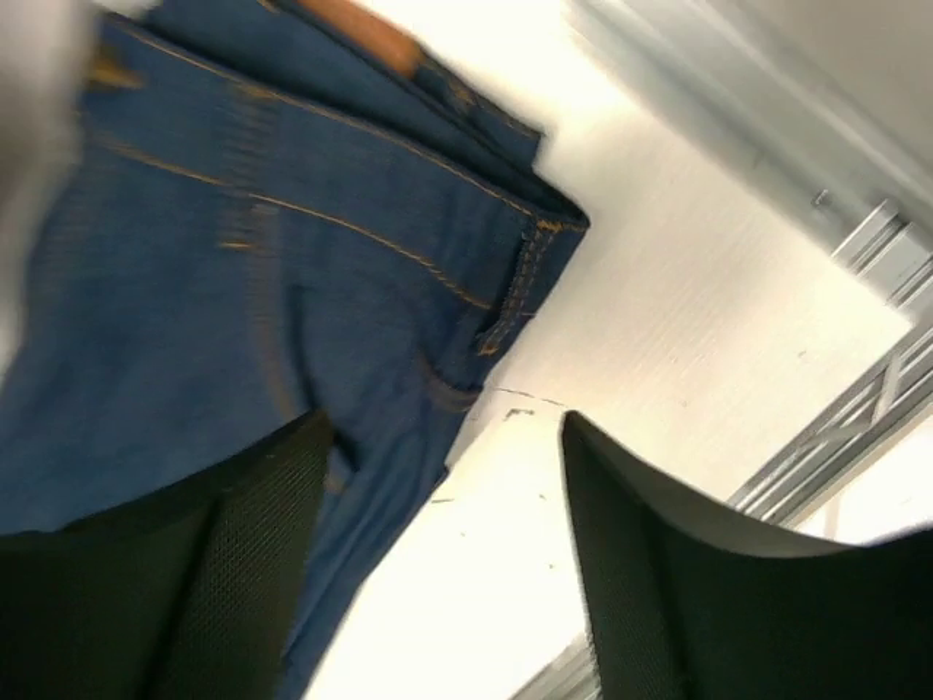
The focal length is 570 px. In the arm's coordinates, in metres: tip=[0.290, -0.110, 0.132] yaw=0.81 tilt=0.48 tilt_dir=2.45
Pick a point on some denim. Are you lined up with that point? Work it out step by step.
Denim: at (293, 229)
Where the gripper would land: (462, 289)
Error right in the picture ≈ -0.074 m
Error up in the picture ≈ 0.027 m
Picture right, in the arm's axes = (cos(yaw), sin(yaw)) = (cos(0.81), sin(0.81)) = (0.689, 0.724)
Picture up, in the arm's axes = (-sin(yaw), cos(yaw)) = (-0.724, 0.689)
Move = error right × picture right + error up × picture up = -0.074 × (0.689, 0.724) + 0.027 × (-0.724, 0.689) = (-0.071, -0.035) m
Goal = tip + move = (0.290, -0.110) + (-0.071, -0.035) = (0.219, -0.145) m
Distance to move = √((-0.071)² + (-0.035)²) = 0.079 m
Lined up (within 0.02 m)? 0.079 ≥ 0.02, so no
